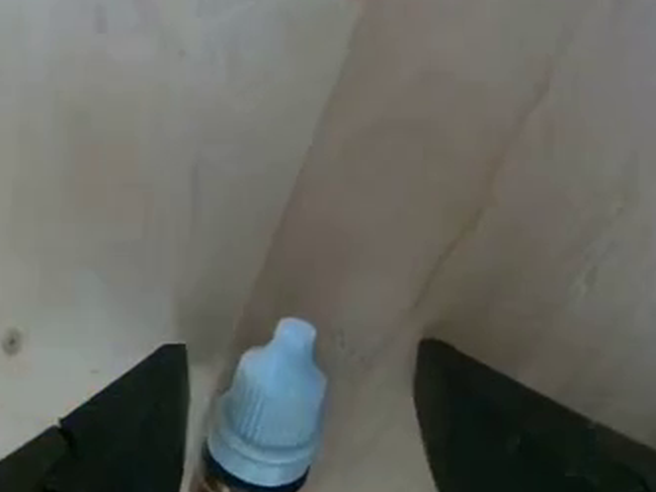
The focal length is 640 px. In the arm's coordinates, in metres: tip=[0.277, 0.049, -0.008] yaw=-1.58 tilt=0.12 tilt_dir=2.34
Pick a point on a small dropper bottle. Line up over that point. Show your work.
Small dropper bottle: at (257, 455)
Going straight down, the gripper lands at: (297, 365)
Error right in the picture ≈ -0.005 m
Error up in the picture ≈ -0.001 m
Picture right, in the arm's axes = (cos(yaw), sin(yaw)) = (cos(-1.58), sin(-1.58)) = (-0.009, -1.000)
Picture up, in the arm's axes = (-sin(yaw), cos(yaw)) = (1.000, -0.009)
Move = error right * picture right + error up * picture up = -0.005 * (-0.009, -1.000) + (-0.001) * (1.000, -0.009) = (-0.001, 0.005) m
Goal = tip + move = (0.277, 0.049) + (-0.001, 0.005) = (0.276, 0.054) m
Distance to move = sqrt((-0.001)^2 + 0.005^2) = 0.005 m
Lined up already (within 0.02 m)? 0.005 < 0.02, so yes
